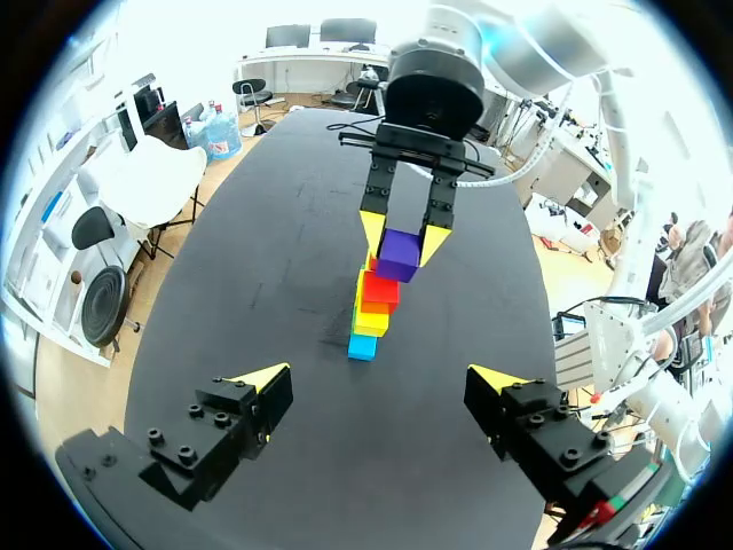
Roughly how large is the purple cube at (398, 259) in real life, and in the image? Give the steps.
Physical size ≈ 3.9 cm
Opposite edges: (394, 280), (404, 233)
Size in pixels = √((404 - 394)² + (280 - 233)²) = 48 px
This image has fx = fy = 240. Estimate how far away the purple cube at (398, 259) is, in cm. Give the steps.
Distance = focal length × physical size / size in pixels = 240 × 3.9 / 48 = 19.5 cm
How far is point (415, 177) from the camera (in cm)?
48.7
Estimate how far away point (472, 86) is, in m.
0.105
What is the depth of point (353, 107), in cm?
175.5
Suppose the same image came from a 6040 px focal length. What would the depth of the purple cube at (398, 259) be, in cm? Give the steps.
Distance = focal length × physical size / size in pixels = 6040 × 3.9 / 48 = 490.8 cm
